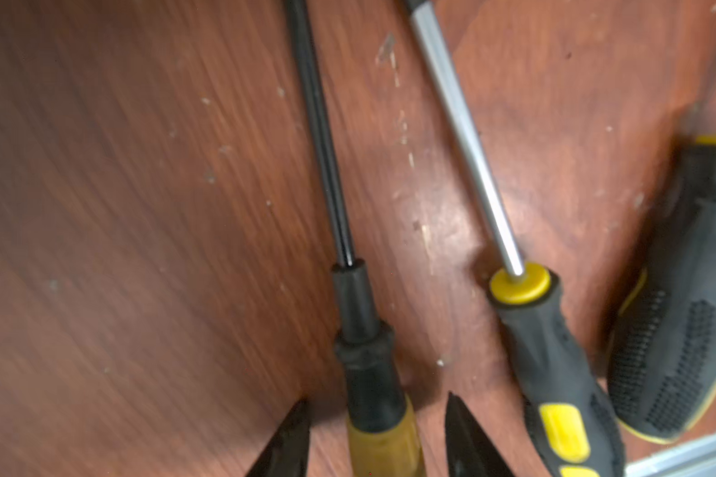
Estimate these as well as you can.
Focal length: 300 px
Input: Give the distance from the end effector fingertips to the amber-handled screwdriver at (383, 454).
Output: around 1.5 cm
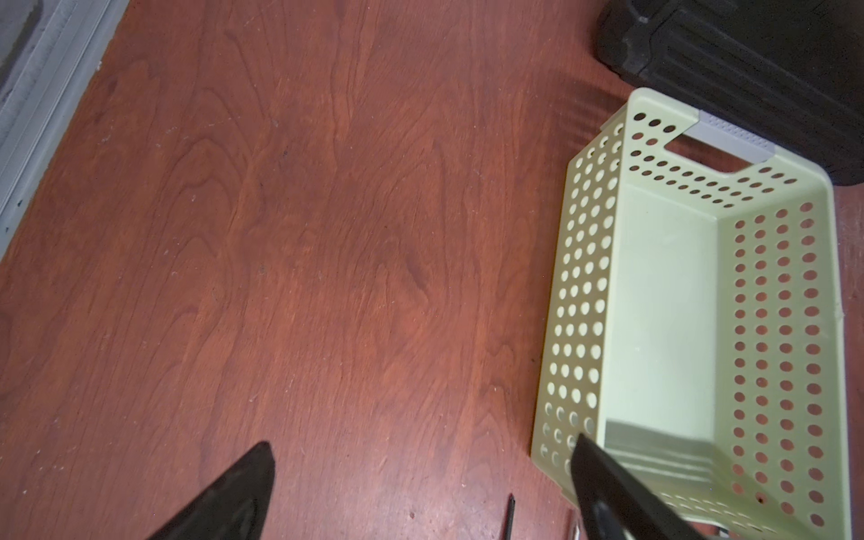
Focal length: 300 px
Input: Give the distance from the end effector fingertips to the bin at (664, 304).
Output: around 31.5 cm
